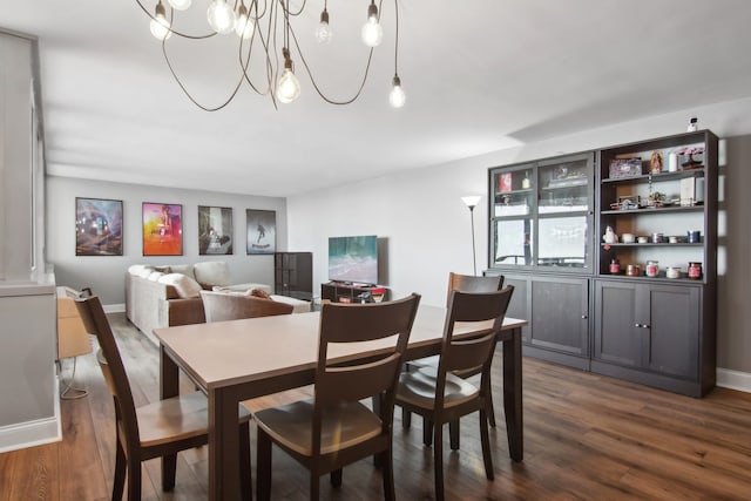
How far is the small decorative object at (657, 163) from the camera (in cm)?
343.1
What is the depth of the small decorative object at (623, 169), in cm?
358.8
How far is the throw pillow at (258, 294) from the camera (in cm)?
367.6
